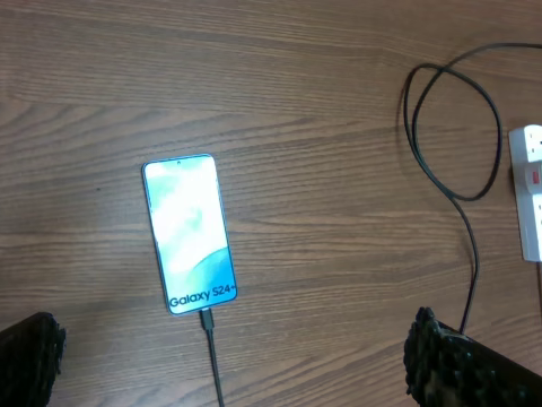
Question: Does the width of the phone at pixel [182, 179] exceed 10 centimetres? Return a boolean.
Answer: False

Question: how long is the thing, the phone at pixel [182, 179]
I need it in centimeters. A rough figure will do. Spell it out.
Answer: Sixteen centimetres.

